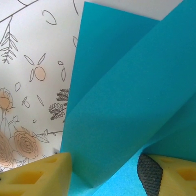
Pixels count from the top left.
> Is the paper at 148,81 less than 5 in from where the fingers end?
yes
